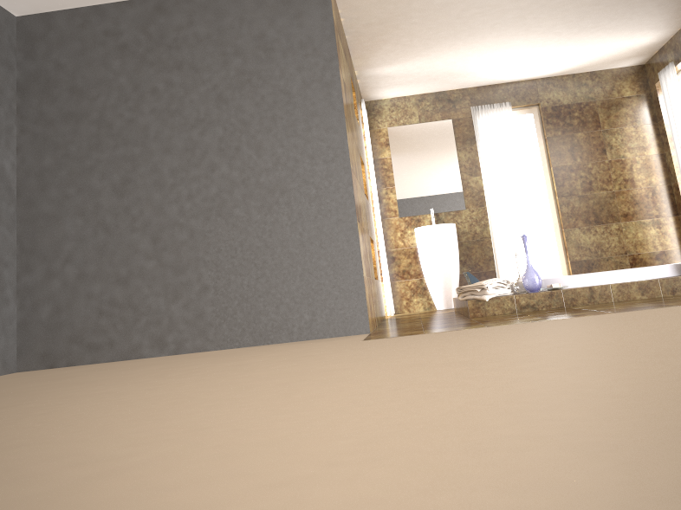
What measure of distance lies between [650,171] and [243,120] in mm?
5422

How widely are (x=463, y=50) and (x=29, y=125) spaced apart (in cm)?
416

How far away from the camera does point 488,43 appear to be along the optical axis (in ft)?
23.4

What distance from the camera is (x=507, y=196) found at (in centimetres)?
863

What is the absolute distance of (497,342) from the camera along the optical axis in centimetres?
304

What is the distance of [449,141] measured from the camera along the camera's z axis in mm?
8738

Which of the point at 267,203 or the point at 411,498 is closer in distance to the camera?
the point at 411,498

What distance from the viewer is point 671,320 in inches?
123

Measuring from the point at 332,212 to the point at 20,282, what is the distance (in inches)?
84.9

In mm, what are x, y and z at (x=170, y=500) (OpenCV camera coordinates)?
(-220, 309, 1047)

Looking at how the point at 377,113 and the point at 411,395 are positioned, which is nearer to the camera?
the point at 411,395

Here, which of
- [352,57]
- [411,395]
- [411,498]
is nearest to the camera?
[411,498]

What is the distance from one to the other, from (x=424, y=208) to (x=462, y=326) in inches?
170

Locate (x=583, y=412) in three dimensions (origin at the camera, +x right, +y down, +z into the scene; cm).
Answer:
(41, 26, 133)

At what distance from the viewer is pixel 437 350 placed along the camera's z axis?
299 cm

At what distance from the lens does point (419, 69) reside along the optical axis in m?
7.78

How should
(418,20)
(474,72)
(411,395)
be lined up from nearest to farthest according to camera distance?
(411,395) → (418,20) → (474,72)

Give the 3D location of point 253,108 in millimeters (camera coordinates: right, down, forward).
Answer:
(-601, -997, 5067)

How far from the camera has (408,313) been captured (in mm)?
8337

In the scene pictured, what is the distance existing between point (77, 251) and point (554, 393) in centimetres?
419

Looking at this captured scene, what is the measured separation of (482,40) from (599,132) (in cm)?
235

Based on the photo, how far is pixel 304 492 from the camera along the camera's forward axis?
1.01 metres
